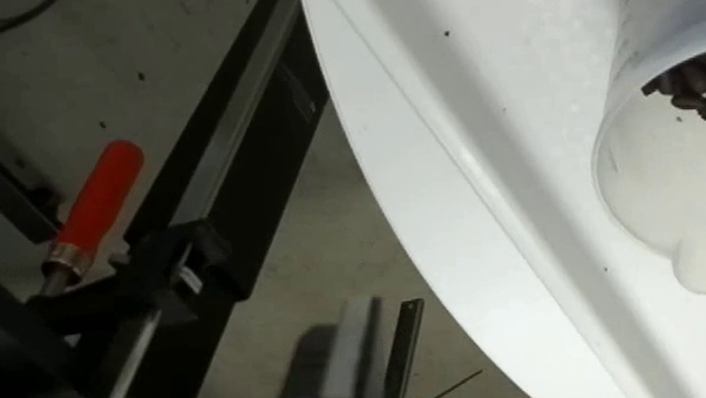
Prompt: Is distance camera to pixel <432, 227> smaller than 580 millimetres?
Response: Yes.

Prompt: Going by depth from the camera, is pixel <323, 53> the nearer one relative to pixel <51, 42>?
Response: Yes.

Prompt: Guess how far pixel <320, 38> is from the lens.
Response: 329 millimetres.

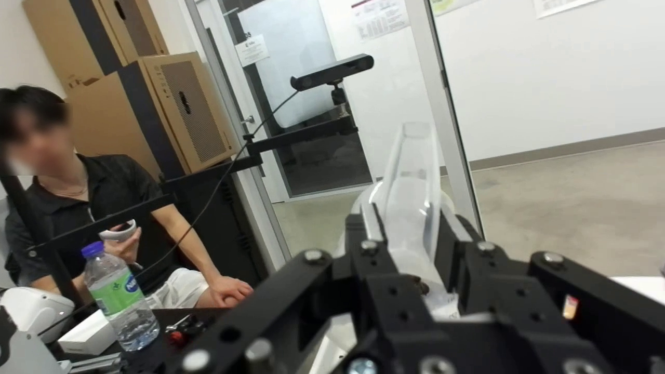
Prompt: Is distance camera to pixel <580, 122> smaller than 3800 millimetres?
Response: Yes.

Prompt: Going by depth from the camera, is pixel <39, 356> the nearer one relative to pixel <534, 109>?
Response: Yes.

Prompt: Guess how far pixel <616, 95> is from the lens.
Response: 2547 millimetres.

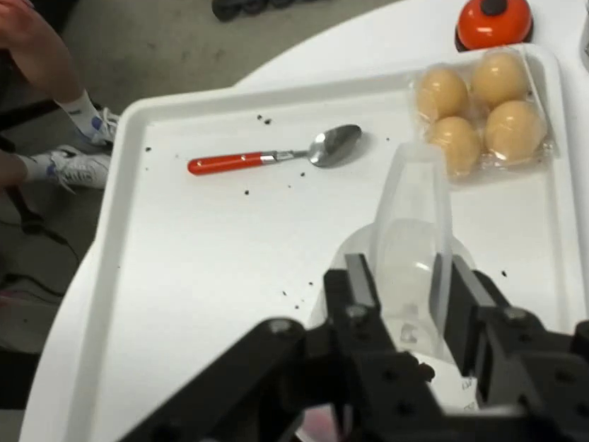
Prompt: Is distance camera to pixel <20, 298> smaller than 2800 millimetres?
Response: Yes.

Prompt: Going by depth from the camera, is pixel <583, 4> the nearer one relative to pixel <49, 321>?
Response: Yes.

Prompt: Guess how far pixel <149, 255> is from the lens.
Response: 538 millimetres.

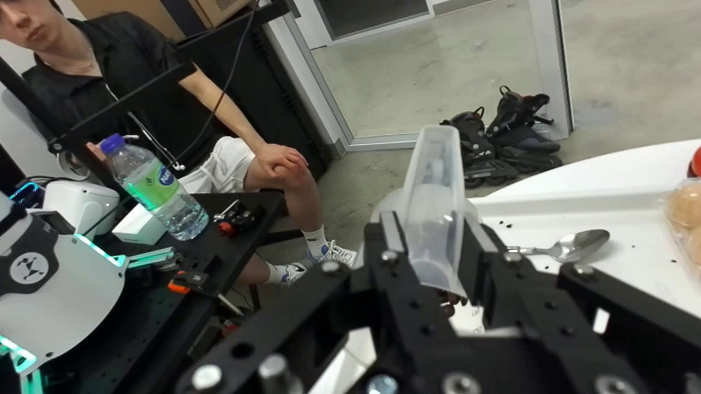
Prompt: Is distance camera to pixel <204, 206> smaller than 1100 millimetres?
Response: Yes.

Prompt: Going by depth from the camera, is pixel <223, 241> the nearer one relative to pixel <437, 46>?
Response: Yes.

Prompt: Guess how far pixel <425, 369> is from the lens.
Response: 75 millimetres.

